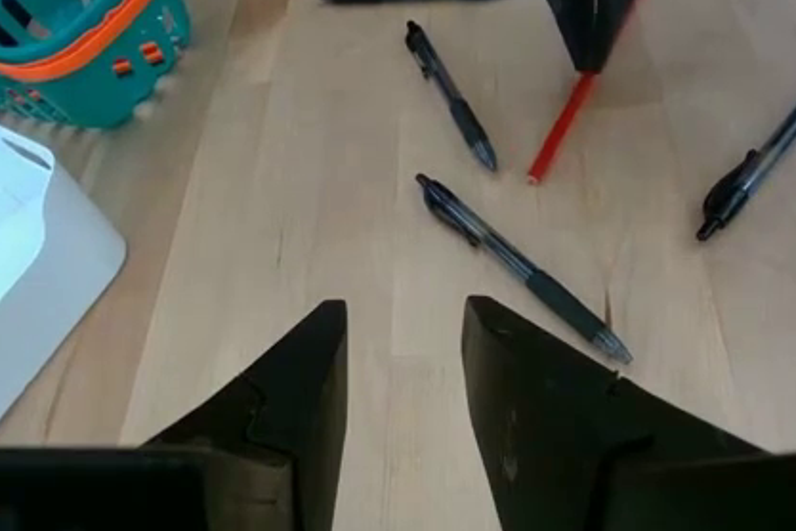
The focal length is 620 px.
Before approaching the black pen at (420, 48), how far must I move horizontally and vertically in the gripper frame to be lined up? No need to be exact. It's 4 cm right and 3 cm up.
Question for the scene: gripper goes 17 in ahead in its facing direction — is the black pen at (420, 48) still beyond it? No
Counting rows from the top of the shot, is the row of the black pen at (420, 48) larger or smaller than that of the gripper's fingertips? The row number is smaller for the black pen at (420, 48).
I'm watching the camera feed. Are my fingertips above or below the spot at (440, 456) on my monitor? The fingertips appear above the spot at (440, 456) in the picture.
